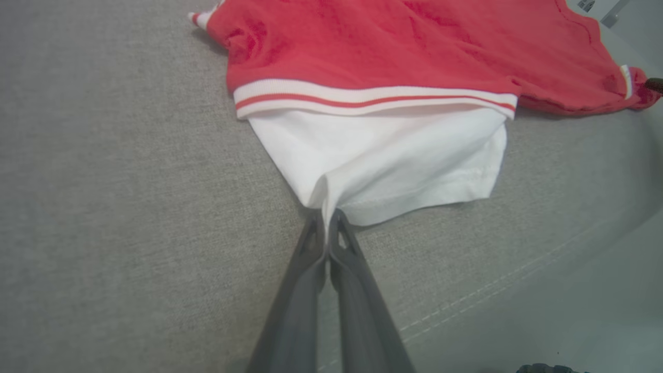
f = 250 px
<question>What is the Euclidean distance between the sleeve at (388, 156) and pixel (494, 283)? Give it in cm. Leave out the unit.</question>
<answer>9.8</answer>
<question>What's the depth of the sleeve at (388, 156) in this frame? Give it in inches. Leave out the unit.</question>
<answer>4.5</answer>
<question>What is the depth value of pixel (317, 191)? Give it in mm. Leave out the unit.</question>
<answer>111</answer>
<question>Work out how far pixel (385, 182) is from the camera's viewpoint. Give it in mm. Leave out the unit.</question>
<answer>118</answer>
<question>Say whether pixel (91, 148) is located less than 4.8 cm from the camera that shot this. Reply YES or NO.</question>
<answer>NO.</answer>
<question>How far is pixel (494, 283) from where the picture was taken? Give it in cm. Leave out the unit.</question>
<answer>14.1</answer>
